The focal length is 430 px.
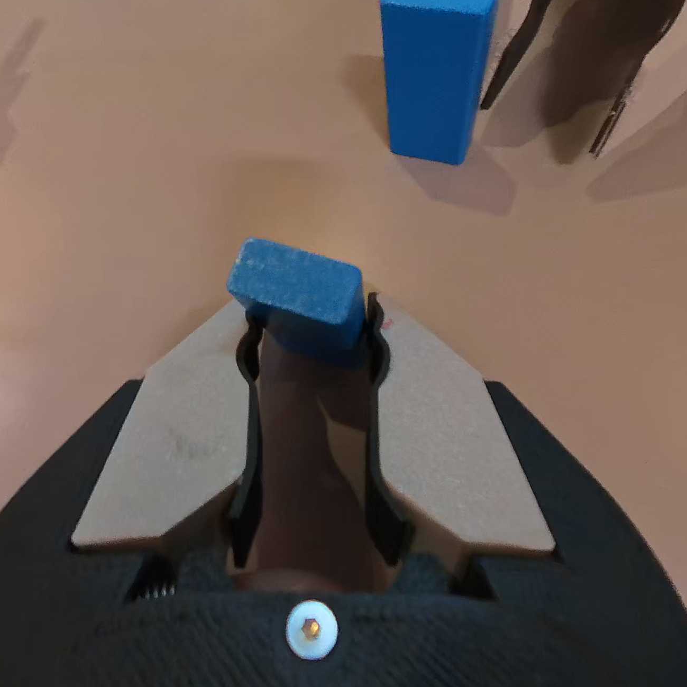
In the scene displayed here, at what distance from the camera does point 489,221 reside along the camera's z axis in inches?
6.20

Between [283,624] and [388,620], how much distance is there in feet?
0.041

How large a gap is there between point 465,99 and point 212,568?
0.467 ft

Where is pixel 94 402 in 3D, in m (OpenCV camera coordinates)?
(-0.100, 0.023, 0.163)

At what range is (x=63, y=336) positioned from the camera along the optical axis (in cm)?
17.3

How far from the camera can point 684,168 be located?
0.497 feet

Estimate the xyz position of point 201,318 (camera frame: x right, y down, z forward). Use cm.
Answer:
(-5.7, -1.0, 16.6)

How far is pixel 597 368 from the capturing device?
0.141 meters

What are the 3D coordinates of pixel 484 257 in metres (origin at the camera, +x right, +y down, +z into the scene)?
(0.049, -0.031, 0.155)

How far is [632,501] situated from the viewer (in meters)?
0.131

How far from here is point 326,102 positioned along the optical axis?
0.181m

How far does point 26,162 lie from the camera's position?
0.655 feet

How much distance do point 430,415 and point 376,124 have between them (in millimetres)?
137

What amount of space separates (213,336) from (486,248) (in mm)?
102

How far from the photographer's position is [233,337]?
0.345 feet

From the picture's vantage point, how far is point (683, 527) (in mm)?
127

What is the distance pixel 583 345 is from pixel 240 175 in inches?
5.76
